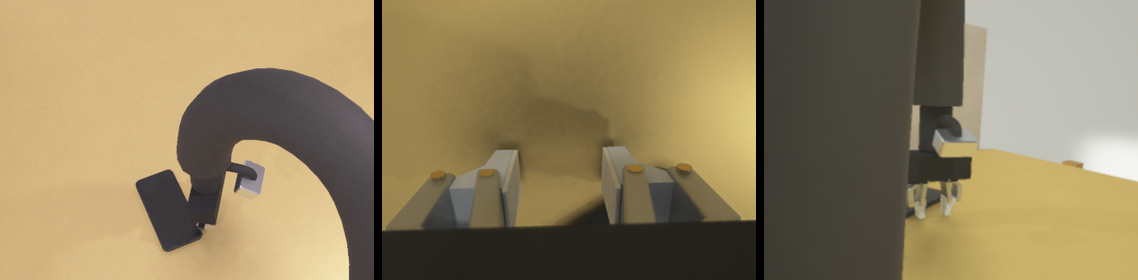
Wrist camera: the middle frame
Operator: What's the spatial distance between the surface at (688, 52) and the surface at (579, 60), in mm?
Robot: Approximately 38 mm.
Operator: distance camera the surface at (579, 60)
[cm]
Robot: The surface at (579, 60) sits about 10.6 cm away.
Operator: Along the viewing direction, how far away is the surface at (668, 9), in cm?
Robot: Depth: 10.1 cm.
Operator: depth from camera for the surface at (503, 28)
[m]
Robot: That's 0.101 m.
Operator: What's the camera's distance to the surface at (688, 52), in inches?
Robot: Around 4.2 in.
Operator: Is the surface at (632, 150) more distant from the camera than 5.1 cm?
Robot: Yes
